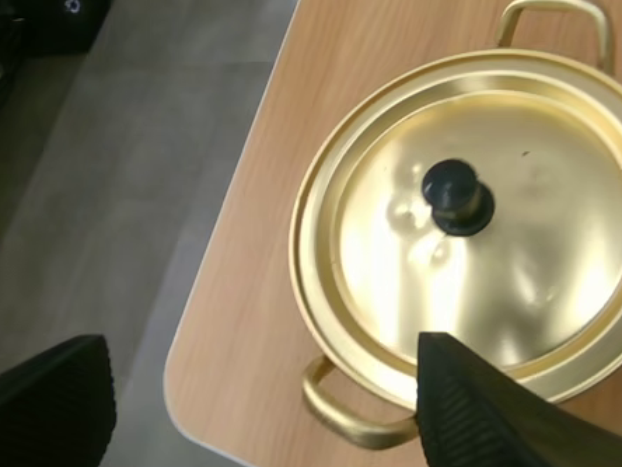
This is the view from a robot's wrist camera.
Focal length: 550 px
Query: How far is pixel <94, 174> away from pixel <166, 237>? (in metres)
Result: 0.431
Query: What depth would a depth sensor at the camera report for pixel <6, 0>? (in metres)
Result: 1.827
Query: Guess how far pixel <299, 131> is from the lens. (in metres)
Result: 0.403
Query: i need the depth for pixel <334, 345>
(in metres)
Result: 0.247
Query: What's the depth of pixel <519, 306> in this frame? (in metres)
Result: 0.219
